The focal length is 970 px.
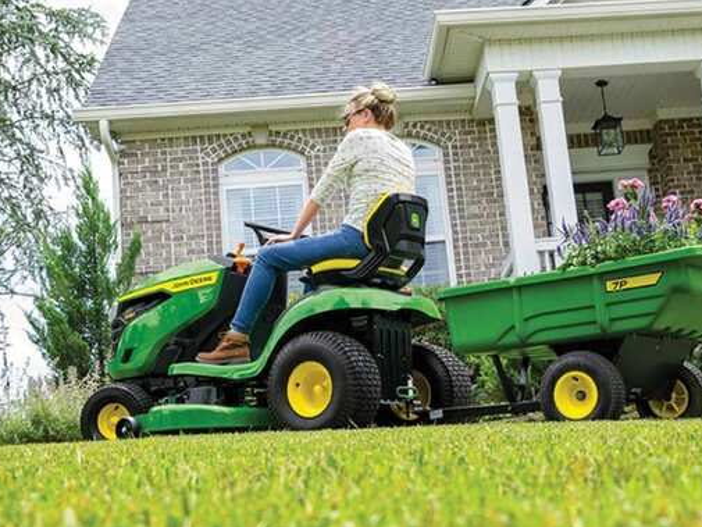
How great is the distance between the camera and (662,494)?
4.84ft

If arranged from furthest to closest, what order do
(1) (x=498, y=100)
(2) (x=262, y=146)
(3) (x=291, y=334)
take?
1. (2) (x=262, y=146)
2. (1) (x=498, y=100)
3. (3) (x=291, y=334)

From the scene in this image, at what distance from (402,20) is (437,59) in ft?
11.8

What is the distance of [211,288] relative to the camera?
5.32 meters

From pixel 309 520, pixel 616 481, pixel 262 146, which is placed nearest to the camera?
pixel 309 520

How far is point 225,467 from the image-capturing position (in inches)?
91.1

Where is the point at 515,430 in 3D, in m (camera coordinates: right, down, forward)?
(0.64, 0.65, 3.78)

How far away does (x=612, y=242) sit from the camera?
547 cm

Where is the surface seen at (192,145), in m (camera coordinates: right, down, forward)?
(-1.96, -1.47, 12.12)

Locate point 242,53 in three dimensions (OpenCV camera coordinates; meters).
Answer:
(-1.50, -2.90, 13.44)

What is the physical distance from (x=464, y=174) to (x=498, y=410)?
7.49 m

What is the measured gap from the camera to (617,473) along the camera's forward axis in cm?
183

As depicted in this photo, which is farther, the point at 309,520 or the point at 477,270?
the point at 477,270

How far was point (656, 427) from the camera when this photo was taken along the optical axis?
3.48 metres

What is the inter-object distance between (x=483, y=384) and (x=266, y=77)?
5941mm

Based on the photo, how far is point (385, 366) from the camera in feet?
16.1

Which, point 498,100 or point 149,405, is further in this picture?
point 498,100

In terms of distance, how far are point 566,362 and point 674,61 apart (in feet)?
21.7

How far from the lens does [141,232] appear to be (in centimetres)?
1101

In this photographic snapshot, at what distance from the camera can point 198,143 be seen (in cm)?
1213

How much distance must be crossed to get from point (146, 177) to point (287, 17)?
4290 millimetres

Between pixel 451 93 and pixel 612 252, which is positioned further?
pixel 451 93

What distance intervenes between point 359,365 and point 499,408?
2.58 ft
